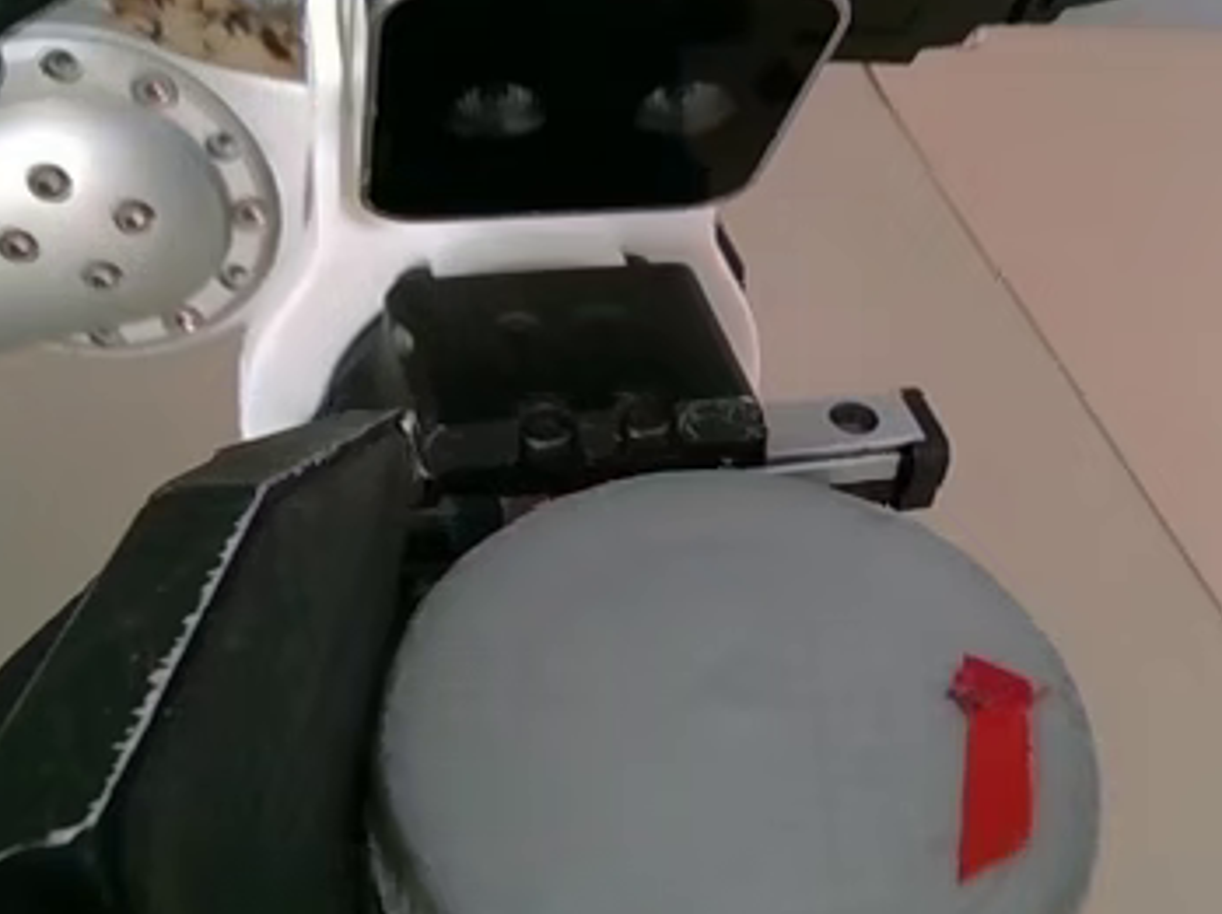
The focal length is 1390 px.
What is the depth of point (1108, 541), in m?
0.434
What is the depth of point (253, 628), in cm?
6.9
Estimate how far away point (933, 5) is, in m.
0.157
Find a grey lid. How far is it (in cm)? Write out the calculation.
Location: (723, 761)
Endpoints: (386, 694), (1090, 880)
Apparent size = sqrt((1090 - 386)^2 + (880 - 694)^2) = 728 px
Real size ≈ 4.5 cm
Distance from the camera = focal length * real size / apparent size = 1390 * 4.5 / 728 = 8.6 cm
